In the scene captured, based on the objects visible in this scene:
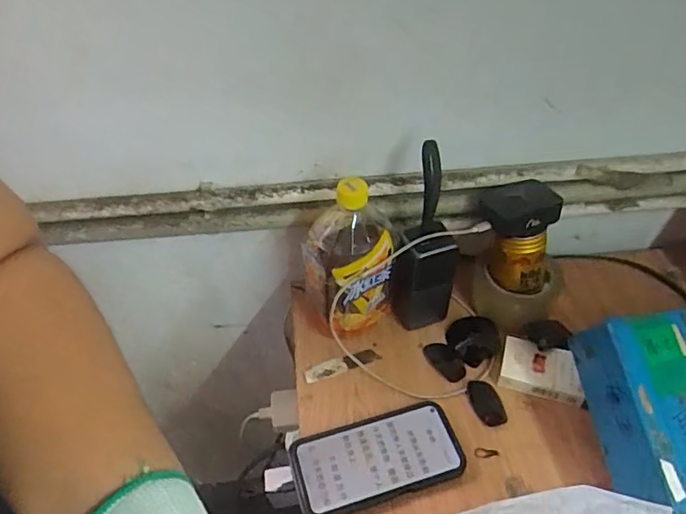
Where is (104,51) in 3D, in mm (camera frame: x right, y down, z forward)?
(-218, -188, 509)

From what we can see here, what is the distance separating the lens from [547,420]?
1.950 feet

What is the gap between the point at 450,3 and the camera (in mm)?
330

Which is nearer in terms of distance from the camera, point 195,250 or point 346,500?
point 346,500

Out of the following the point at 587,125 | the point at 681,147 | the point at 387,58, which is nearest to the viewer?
the point at 387,58

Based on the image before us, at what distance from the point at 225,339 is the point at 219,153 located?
0.335m

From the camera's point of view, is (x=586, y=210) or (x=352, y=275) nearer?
(x=352, y=275)

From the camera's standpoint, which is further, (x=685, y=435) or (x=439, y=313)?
(x=439, y=313)

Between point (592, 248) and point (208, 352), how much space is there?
22.59 inches

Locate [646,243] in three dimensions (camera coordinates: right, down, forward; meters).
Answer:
(0.423, -0.019, 0.768)

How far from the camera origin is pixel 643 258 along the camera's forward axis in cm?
76.5

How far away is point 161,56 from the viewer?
51.7 centimetres

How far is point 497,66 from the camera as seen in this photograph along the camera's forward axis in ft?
1.489

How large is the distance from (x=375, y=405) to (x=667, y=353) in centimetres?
28.7

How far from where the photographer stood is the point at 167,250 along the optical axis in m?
0.701

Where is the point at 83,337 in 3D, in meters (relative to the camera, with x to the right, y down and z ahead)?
(-0.138, 0.043, 0.296)

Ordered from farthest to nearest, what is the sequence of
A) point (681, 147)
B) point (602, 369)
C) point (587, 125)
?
point (681, 147) → point (587, 125) → point (602, 369)

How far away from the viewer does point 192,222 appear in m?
0.612

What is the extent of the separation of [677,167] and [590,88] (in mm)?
219

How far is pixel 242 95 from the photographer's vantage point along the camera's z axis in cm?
53.2

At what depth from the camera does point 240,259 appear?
0.700 meters

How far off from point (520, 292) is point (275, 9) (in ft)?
1.347
